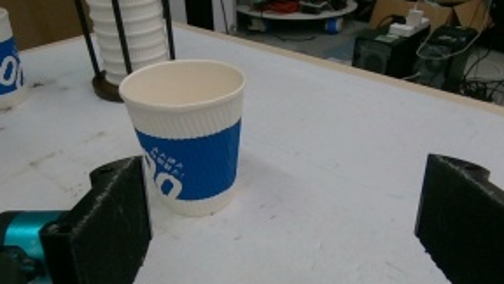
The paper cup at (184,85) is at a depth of 27.3 centimeters.
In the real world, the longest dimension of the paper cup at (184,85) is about 10.7 centimeters.
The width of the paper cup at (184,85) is 6.4 centimeters.
